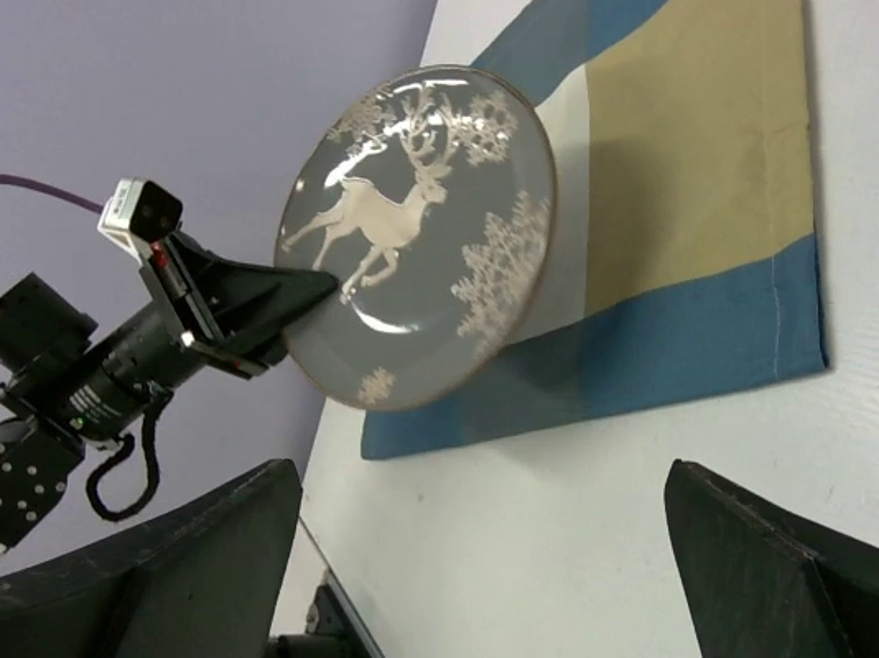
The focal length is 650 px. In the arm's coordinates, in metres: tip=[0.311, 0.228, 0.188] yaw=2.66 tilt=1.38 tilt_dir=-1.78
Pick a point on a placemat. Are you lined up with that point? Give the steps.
Placemat: pixel (698, 171)
Going straight down, the gripper lands at: (876, 536)
Offset right in the picture ≈ -0.045 m
Offset up in the picture ≈ 0.200 m
Picture right, in the arm's axes = (cos(yaw), sin(yaw)) = (cos(2.66), sin(2.66)) = (-0.886, 0.463)
Picture up, in the arm's axes = (-sin(yaw), cos(yaw)) = (-0.463, -0.886)
Move = offset right · picture right + offset up · picture up = -0.045 · (-0.886, 0.463) + 0.200 · (-0.463, -0.886) = (-0.053, -0.198) m
Target = tip + move = (0.311, 0.228) + (-0.053, -0.198) = (0.258, 0.030) m
Length of the move = √((-0.053)² + (-0.198)²) = 0.205 m
Lined up (within 0.02 m)? 0.205 ≥ 0.02, so no
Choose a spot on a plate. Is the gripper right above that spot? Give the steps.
Plate: pixel (420, 236)
Going straight down, the gripper lands at: (876, 536)
Offset right in the picture ≈ -0.178 m
Offset up in the picture ≈ 0.197 m
Picture right, in the arm's axes = (cos(yaw), sin(yaw)) = (cos(2.66), sin(2.66)) = (-0.886, 0.463)
Picture up, in the arm's axes = (-sin(yaw), cos(yaw)) = (-0.463, -0.886)
Move = offset right · picture right + offset up · picture up = -0.178 · (-0.886, 0.463) + 0.197 · (-0.463, -0.886) = (0.066, -0.257) m
Target = tip + move = (0.311, 0.228) + (0.066, -0.257) = (0.377, -0.029) m
Length of the move = √(0.066² + (-0.257)²) = 0.265 m
Lined up (within 0.02 m)? 0.265 ≥ 0.02, so no
